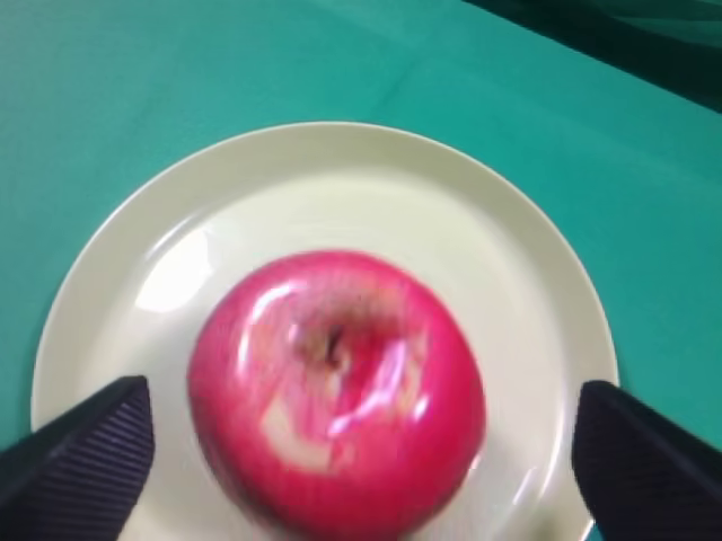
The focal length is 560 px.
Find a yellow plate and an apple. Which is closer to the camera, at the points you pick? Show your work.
Yellow plate: pixel (496, 259), depth ~ 21.9 cm
Apple: pixel (336, 392), depth ~ 12.7 cm
Comparison: 12.7 < 21.9
Answer: apple
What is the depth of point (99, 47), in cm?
27.8
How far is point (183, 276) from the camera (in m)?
0.212
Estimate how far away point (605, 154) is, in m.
0.255
